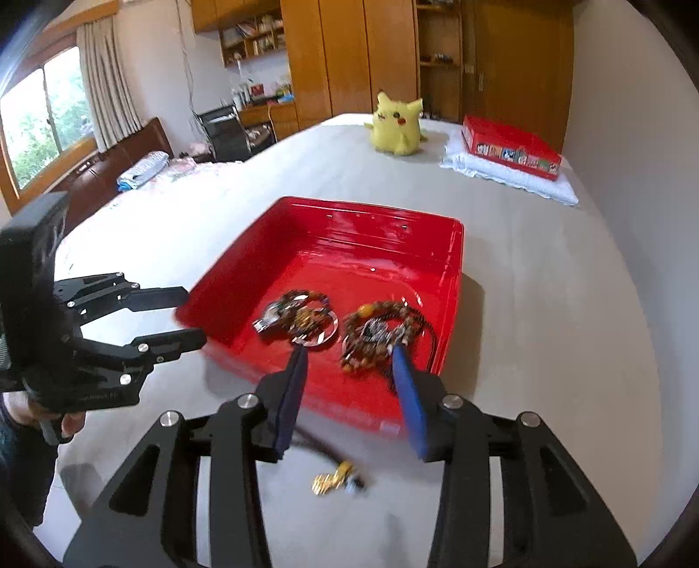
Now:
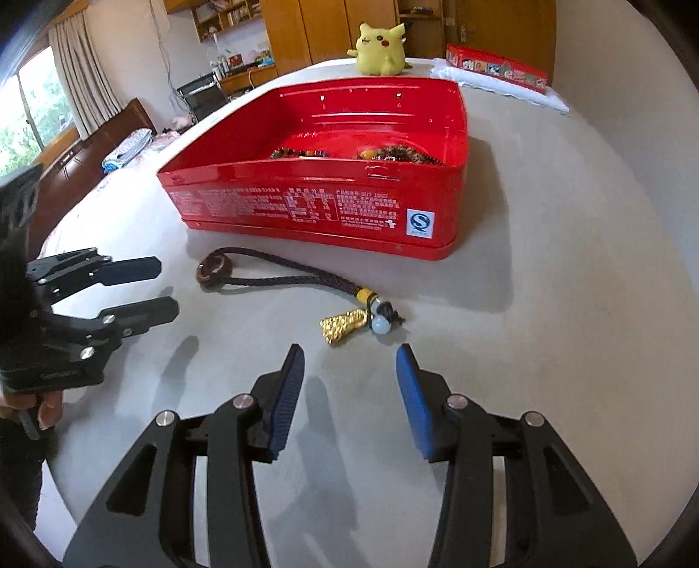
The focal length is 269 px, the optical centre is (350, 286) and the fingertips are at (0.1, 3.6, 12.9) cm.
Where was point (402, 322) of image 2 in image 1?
[367, 488]
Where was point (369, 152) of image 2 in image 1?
[367, 307]
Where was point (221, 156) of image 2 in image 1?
[233, 285]
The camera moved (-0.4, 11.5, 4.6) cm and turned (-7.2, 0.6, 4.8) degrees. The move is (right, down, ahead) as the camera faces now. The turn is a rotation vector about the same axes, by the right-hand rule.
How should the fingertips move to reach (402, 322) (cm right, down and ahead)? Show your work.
Match in image 1: (367, 488)
Lens distortion: too large to triangulate
Depth ~ 13.9 cm
Right of the camera = (x - centre x) * depth / focal length = (402 - 350) * 13.9 / 269 = 2.7 cm
Down from the camera = (y - centre y) * depth / focal length = (322 - 286) * 13.9 / 269 = 1.9 cm
From the fingertips = (right, down, depth) - fingertips = (2.7, 1.9, 13.9) - (0.1, 3.6, 12.9) = (2.6, -1.7, 1.0) cm
Between the fingers? maybe
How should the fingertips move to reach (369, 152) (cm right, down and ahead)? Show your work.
Match in image 1: (367, 307)
Lens distortion: too large to triangulate
Depth ~ 23.4 cm
Right of the camera ~ 1.8 cm
Down from the camera ~ -12.9 cm
From the fingertips = (right, down, depth) - fingertips = (1.8, -12.9, 23.4) - (0.1, 3.6, 12.9) = (1.7, -16.5, 10.5) cm
Between the fingers? no
